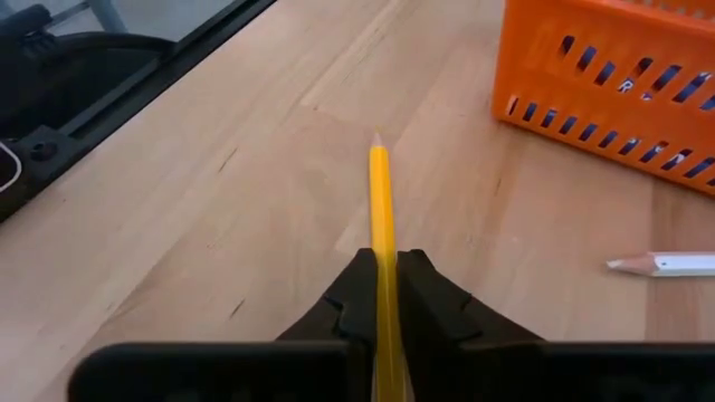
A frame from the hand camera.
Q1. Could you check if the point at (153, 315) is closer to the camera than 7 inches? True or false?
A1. true

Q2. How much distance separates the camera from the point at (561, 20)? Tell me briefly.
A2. From the lens, the point at (561, 20) is about 102 millimeters away.

